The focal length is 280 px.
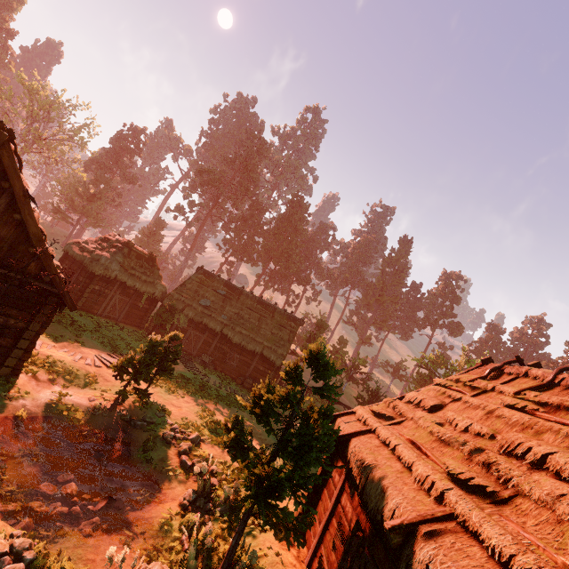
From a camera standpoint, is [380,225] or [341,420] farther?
[380,225]

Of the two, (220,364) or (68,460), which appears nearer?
(68,460)

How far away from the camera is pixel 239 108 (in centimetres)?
7569

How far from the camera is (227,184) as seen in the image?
54938 mm

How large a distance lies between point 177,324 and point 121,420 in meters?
14.4

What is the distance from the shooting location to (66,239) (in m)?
46.2

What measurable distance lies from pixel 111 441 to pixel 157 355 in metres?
4.06

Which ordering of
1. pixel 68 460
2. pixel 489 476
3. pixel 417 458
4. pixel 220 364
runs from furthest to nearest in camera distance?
pixel 220 364 > pixel 68 460 > pixel 417 458 > pixel 489 476

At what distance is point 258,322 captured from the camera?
2770 centimetres

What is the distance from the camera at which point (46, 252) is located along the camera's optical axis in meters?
10.7

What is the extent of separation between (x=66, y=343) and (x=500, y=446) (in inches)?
772

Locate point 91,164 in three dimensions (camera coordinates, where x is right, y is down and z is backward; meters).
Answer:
(-33.45, -20.84, -49.22)

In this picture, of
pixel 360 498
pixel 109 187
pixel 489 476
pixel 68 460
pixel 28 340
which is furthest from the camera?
pixel 109 187

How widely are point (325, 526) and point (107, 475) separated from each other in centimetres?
723

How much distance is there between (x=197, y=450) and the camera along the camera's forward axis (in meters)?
12.1

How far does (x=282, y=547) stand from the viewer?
27.0ft

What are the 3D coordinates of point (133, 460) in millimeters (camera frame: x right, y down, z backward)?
(-5591, 6514, -10555)

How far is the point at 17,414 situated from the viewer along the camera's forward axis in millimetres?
9531

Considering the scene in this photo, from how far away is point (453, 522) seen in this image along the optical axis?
431 centimetres

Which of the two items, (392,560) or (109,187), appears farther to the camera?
(109,187)

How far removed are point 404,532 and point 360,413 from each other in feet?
17.8

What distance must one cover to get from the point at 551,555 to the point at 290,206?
56822 mm

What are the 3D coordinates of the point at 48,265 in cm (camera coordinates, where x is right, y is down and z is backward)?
(-901, -73, -1086)
